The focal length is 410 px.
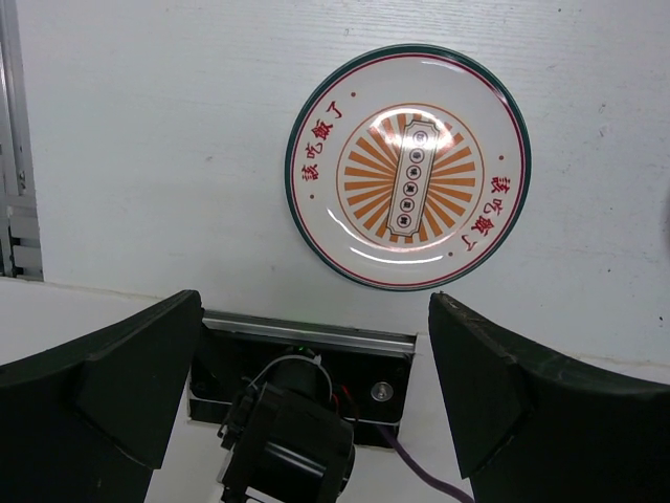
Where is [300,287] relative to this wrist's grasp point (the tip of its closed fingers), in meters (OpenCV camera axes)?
(-0.018, 0.011, 0.211)

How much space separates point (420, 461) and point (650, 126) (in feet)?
1.133

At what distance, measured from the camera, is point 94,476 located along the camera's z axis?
0.278ft

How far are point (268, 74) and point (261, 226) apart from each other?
12.0 cm

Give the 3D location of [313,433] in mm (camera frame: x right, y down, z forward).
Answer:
(-8, 110, 254)

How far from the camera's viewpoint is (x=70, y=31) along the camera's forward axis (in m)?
0.320

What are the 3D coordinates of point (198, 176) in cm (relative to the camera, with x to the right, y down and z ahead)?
(-10.7, -6.6, 34.2)

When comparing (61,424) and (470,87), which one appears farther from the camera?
(470,87)

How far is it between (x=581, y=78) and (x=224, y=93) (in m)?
0.270

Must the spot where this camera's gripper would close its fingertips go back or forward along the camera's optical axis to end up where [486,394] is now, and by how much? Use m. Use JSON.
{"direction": "back", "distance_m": 0.054}

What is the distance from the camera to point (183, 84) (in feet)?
1.062

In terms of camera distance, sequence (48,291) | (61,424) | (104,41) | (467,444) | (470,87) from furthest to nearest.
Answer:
(48,291)
(104,41)
(470,87)
(467,444)
(61,424)

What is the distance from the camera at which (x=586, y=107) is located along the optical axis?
0.306 metres

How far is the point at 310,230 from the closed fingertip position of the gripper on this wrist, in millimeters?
183

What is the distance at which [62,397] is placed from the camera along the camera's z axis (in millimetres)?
74

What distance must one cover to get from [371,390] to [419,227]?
0.514 feet

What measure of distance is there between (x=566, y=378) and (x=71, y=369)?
0.299 feet

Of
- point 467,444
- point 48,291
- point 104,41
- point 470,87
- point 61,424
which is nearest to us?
point 61,424

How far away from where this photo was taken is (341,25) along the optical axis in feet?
0.999

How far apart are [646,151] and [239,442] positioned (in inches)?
14.09

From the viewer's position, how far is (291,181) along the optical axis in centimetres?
31.8

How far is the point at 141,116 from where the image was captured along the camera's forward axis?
0.333m

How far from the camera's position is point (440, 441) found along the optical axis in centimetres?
38.7

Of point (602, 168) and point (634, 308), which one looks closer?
point (602, 168)

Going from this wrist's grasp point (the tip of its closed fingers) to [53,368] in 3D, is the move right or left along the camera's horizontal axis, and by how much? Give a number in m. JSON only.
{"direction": "left", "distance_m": 0.047}

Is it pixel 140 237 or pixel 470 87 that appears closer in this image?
pixel 470 87

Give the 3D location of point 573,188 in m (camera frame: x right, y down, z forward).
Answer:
(0.194, -0.053, 0.322)
